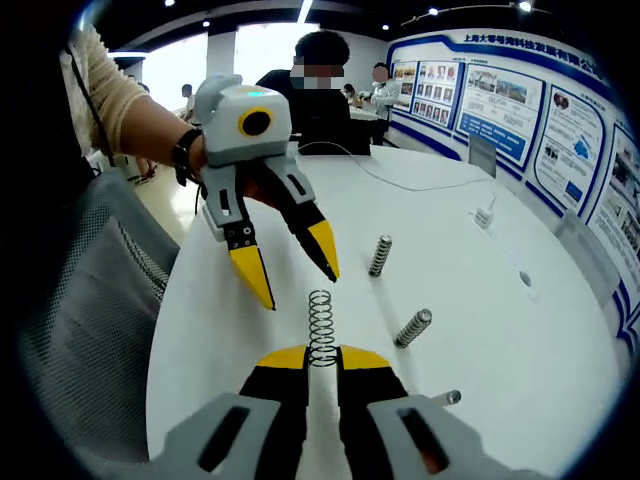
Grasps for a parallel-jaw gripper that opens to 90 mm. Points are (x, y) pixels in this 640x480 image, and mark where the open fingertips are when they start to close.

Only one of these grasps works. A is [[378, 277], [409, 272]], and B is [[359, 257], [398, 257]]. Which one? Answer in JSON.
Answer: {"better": "B", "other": "misses"}

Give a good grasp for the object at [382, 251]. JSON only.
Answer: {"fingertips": [[369, 248], [389, 269]]}

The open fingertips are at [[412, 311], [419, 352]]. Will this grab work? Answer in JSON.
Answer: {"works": true}

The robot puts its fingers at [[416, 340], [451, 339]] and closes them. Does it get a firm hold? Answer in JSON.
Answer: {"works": false, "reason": "finger_hits_object"}

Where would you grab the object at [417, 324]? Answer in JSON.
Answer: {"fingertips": [[397, 318], [425, 344]]}

